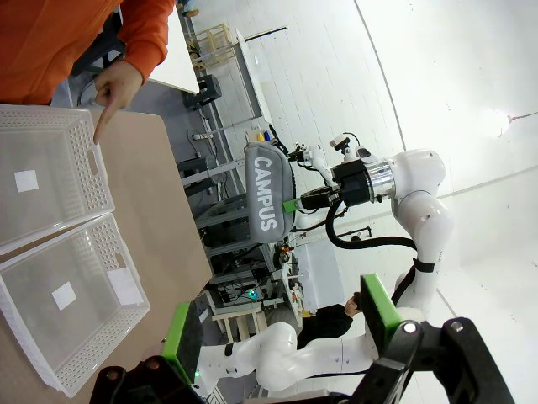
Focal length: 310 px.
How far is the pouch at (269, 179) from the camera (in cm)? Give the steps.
True span ≈ 20.4 cm
Edge pixels: (267, 142), (273, 242)
Span in pixels = √((273 - 267)² + (242 - 142)²) = 100 px
Distance = focal length × true span / span in pixels = 310 × 20.4 / 100 = 63.2 cm
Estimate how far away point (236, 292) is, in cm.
277.3
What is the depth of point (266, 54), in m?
4.077
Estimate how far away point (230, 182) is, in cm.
423.5
